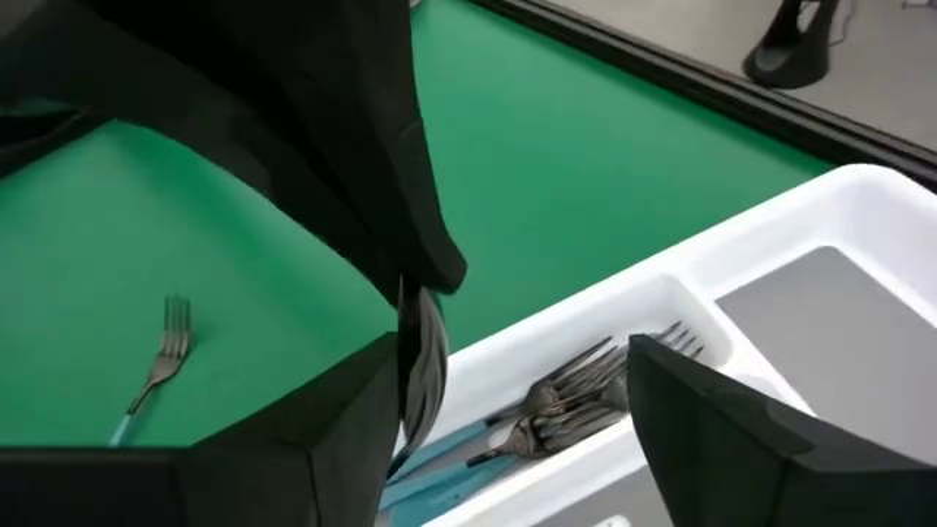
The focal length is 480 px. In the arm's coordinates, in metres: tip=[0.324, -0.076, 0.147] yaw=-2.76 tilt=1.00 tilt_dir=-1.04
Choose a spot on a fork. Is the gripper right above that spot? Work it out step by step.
Fork: pixel (177, 312)
Going straight down, the gripper lands at: (554, 462)
Gap right in the picture ≈ -0.253 m
Gap up in the picture ≈ 0.118 m
Picture right, in the arm's axes = (cos(yaw), sin(yaw)) = (cos(-2.76), sin(-2.76)) = (-0.928, -0.372)
Picture up, in the arm's axes = (-sin(yaw), cos(yaw)) = (0.372, -0.928)
Move = gap right × picture right + gap up × picture up = -0.253 × (-0.928, -0.372) + 0.118 × (0.372, -0.928) = (0.279, -0.015) m
New position = tip + move = (0.324, -0.076) + (0.279, -0.015) = (0.603, -0.091) m
Length of the move = √(0.279² + (-0.015)²) = 0.279 m
Lined up (within 0.02 m)? 0.279 ≥ 0.02, so no
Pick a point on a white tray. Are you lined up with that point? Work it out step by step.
White tray: pixel (860, 211)
Going straight down, the gripper lands at: (554, 462)
Gap right in the picture ≈ 0.174 m
Gap up in the picture ≈ 0.122 m
Picture right, in the arm's axes = (cos(yaw), sin(yaw)) = (cos(-2.76), sin(-2.76)) = (-0.928, -0.372)
Picture up, in the arm's axes = (-sin(yaw), cos(yaw)) = (0.372, -0.928)
Move = gap right × picture right + gap up × picture up = 0.174 × (-0.928, -0.372) + 0.122 × (0.372, -0.928) = (-0.116, -0.178) m
New position = tip + move = (0.324, -0.076) + (-0.116, -0.178) = (0.208, -0.254) m
Length of the move = √((-0.116)² + (-0.178)²) = 0.212 m
Lined up (within 0.02 m)? 0.212 ≥ 0.02, so no
